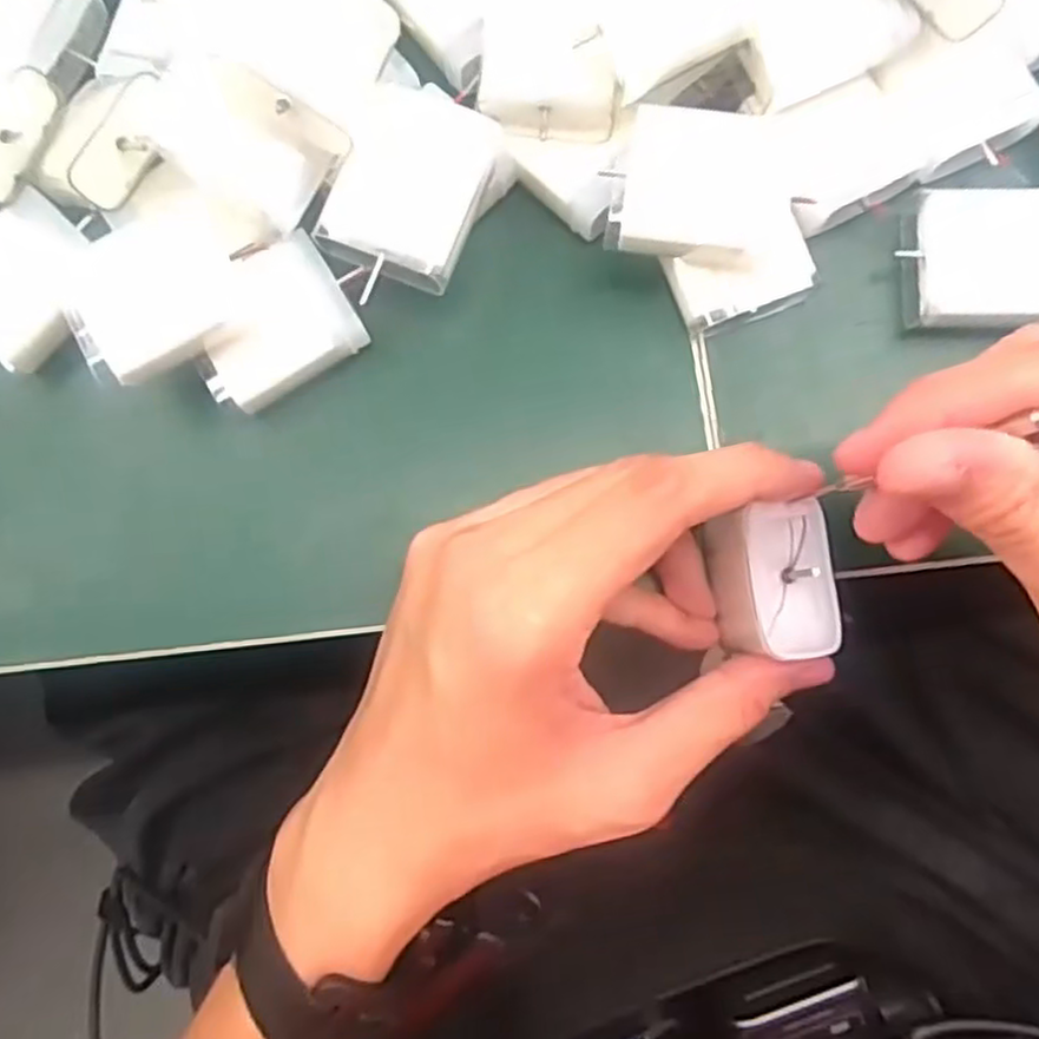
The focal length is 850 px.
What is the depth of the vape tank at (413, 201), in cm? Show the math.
Endpoints: (442, 90), (357, 262)
True size ≈ 5.8 cm
Apparent size = √((442 - 357)² + (262 - 90)²) = 192 px
Distance = focal length × true size / apparent size = 850 × 5.8 / 192 = 25.7 cm
